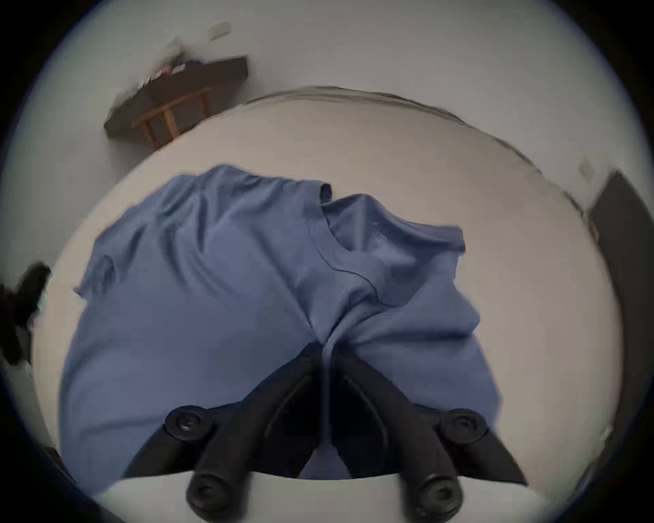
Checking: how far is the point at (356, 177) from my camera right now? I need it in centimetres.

Approx. 23.8 cm.

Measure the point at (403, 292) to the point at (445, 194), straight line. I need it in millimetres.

Approx. 180 mm.

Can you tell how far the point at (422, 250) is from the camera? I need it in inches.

Approx. 6.5 in.

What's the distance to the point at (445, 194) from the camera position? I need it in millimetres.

Approx. 230 mm.

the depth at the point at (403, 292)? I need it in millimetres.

Approx. 145 mm.

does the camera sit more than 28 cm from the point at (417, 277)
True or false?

False.

